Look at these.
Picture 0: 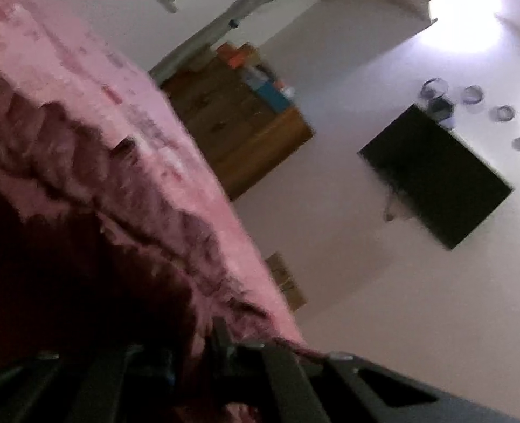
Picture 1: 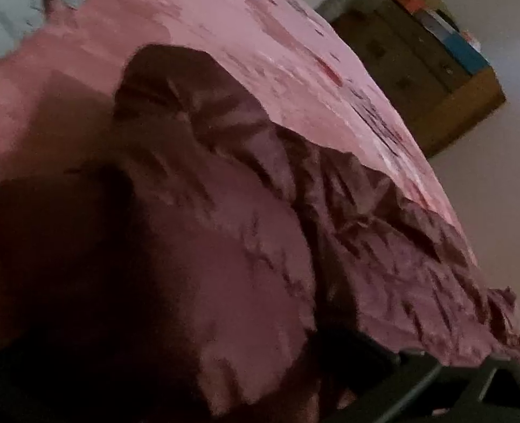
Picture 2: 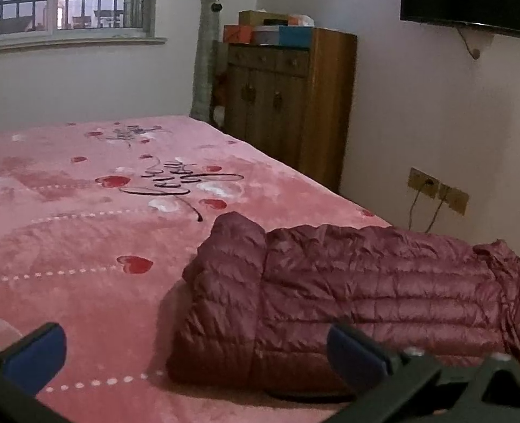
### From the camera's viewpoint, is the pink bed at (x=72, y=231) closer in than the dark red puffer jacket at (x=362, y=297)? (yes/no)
No

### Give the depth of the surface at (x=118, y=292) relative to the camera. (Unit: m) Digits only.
0.51

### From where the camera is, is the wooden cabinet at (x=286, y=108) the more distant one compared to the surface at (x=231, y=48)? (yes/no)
No

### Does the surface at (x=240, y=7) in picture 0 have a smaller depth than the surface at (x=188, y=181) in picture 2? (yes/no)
No

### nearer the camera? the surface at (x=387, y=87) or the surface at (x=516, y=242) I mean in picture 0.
surface at (x=516, y=242)

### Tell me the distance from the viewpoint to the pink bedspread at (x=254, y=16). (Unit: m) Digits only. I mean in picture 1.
0.51

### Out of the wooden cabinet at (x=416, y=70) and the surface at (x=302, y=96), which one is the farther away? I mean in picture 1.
wooden cabinet at (x=416, y=70)

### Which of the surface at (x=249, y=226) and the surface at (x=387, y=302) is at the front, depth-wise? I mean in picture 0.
surface at (x=387, y=302)

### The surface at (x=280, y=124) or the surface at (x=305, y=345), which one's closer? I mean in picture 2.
surface at (x=305, y=345)

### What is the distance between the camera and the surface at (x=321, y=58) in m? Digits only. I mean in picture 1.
0.67

